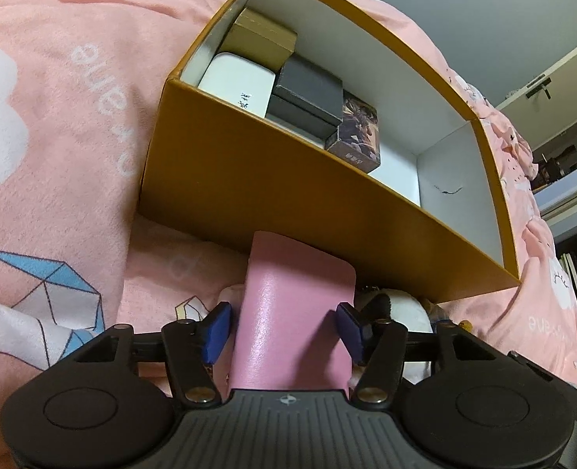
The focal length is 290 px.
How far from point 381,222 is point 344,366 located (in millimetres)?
80

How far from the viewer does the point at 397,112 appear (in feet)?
1.038

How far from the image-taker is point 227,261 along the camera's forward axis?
0.187m

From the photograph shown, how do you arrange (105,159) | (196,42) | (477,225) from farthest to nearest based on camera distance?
(477,225) > (105,159) > (196,42)

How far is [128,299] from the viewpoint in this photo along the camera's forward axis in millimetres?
144

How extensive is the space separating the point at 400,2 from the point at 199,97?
202.8 cm

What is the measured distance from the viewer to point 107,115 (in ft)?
0.408

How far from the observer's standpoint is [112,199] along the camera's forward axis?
127 mm

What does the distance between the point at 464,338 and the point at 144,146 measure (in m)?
0.180

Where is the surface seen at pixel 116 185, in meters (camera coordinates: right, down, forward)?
(-0.088, -0.025, 0.130)

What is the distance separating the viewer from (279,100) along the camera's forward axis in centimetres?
24.2

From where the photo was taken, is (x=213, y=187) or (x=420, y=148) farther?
(x=420, y=148)

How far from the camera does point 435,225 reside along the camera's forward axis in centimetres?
13.8

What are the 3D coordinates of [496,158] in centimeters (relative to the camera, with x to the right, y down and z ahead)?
(65.8, -24.3, 72.7)

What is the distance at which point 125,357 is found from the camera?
2.76 inches

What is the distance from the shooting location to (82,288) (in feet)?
0.351

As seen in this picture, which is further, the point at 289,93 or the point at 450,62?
the point at 450,62

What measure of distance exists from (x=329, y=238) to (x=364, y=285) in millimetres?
82

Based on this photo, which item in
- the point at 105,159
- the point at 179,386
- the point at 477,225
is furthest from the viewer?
the point at 477,225

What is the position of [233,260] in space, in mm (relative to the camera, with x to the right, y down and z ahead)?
(-36, 17, 190)

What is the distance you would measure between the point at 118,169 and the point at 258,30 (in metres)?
0.172

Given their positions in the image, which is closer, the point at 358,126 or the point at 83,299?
the point at 83,299

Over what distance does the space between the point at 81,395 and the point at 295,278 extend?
11.6cm
